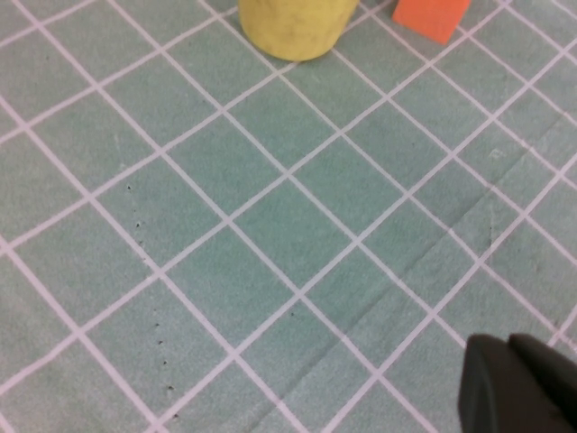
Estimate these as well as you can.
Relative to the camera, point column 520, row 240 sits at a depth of 28.3 centimeters.
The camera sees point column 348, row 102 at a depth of 30.2 centimeters.
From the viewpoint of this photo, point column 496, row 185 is 29.6 centimeters away.
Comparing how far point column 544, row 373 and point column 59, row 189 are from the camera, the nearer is point column 544, row 373.
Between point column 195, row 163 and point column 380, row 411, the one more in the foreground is point column 380, row 411.
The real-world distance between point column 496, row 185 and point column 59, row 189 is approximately 22.1 centimeters.
